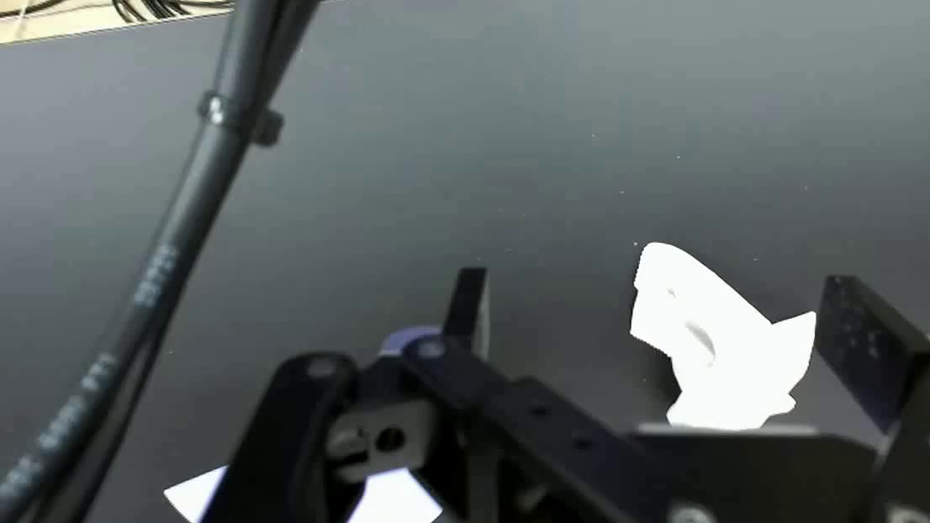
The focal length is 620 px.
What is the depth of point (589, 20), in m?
0.452
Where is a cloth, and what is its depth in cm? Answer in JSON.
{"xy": [727, 346], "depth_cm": 46.5}
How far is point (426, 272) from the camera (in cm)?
47.4
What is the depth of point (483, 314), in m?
0.136
